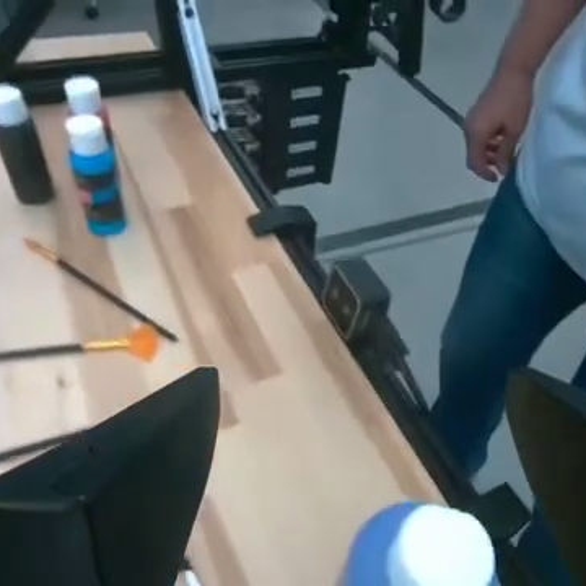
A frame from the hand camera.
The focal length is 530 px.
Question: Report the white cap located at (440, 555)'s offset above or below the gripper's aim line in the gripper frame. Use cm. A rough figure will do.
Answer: Down: 7 cm.

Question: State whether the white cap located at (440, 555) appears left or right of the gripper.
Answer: Right.

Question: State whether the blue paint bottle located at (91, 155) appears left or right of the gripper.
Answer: Left.

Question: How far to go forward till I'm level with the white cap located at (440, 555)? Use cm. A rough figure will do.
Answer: 3 cm.

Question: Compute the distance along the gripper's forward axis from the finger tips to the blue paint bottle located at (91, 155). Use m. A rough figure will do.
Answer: 0.33 m.

